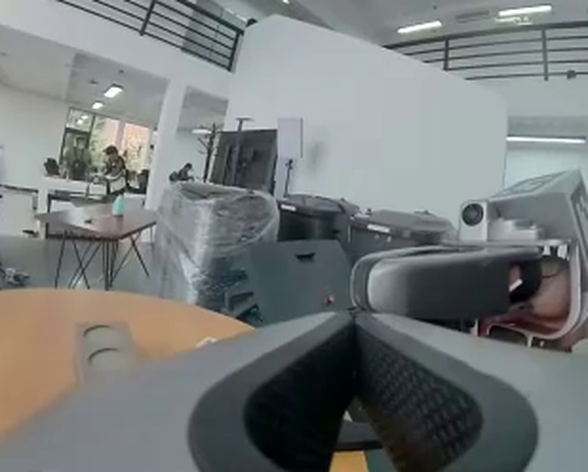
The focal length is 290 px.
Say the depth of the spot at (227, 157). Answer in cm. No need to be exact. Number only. 441
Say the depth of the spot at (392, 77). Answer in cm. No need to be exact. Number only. 300
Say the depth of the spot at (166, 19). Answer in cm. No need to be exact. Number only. 447
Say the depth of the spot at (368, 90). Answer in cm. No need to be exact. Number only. 327
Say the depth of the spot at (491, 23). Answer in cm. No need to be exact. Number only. 536
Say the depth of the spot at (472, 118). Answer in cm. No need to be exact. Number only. 241
